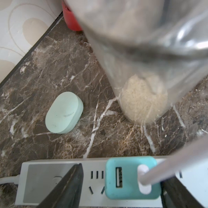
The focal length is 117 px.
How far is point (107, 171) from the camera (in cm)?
8.9
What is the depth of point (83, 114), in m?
0.188
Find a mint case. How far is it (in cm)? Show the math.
Location: (64, 112)
Edge pixels: (51, 105), (77, 121)
Size in the image = √((77 - 51)² + (121 - 105)²) = 31 px
Real size ≈ 4.4 cm
Distance from the camera = focal length · real size / size in the image = 117 · 4.4 / 31 = 16.6 cm
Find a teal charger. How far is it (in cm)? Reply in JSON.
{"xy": [131, 177], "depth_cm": 8.5}
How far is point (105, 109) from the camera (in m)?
0.185
